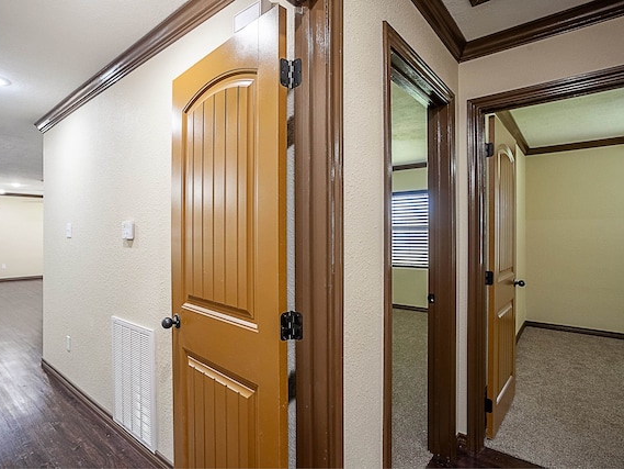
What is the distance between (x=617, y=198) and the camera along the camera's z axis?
411 centimetres

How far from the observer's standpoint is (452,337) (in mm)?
1879

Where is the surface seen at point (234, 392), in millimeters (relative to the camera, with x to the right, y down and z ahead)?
(-276, 559, 1180)

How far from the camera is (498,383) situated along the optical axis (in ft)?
7.16

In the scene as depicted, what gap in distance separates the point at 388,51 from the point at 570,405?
291cm

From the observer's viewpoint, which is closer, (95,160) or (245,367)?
(245,367)

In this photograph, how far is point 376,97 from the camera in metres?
1.24

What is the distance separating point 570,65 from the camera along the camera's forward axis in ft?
5.67

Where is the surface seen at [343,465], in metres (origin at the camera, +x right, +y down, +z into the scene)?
(0.10, 0.74, 1.08)

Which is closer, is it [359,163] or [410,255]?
[359,163]

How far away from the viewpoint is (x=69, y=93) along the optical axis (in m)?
2.52

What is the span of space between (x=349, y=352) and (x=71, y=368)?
106 inches

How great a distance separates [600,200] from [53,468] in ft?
19.2

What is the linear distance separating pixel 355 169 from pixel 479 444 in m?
1.90

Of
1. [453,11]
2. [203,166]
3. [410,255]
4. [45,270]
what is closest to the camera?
[203,166]

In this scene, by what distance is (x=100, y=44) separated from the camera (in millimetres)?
1890

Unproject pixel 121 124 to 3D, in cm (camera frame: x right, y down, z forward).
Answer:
(-119, -69, 208)

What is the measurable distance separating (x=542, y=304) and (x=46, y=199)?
19.8ft

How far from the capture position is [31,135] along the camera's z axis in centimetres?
356

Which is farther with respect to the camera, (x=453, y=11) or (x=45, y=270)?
(x=45, y=270)

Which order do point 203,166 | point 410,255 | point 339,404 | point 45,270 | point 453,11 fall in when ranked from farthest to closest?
1. point 410,255
2. point 45,270
3. point 453,11
4. point 203,166
5. point 339,404

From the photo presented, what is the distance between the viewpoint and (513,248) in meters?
2.64

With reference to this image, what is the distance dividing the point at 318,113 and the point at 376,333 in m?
0.79
